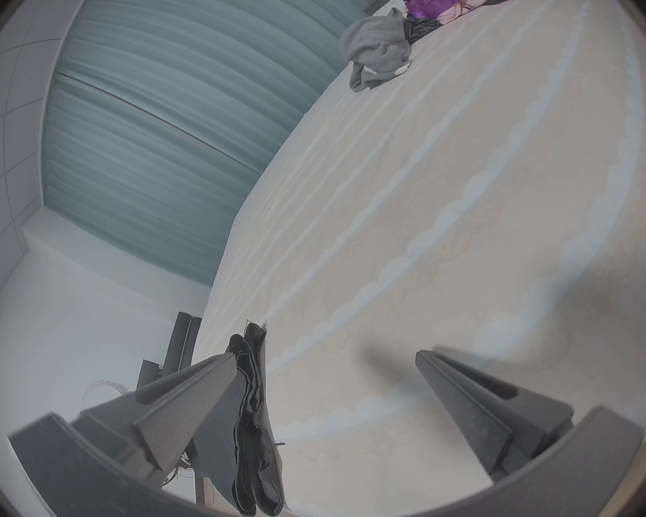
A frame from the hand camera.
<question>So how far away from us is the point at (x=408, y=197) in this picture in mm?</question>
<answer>Around 151 mm.</answer>
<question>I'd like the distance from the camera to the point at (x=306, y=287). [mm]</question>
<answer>Around 214 mm.</answer>
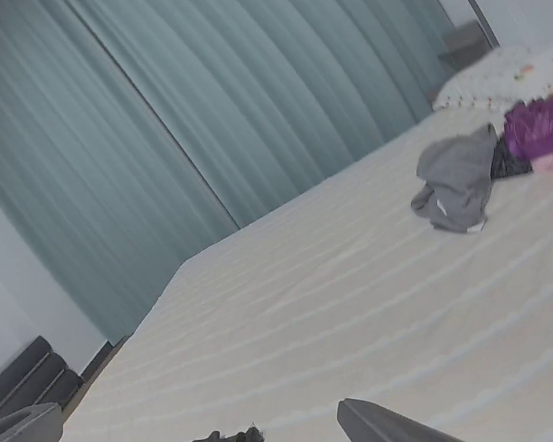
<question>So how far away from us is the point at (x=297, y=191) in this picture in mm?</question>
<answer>Around 1786 mm.</answer>
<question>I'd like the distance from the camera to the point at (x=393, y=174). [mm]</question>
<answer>Around 993 mm.</answer>
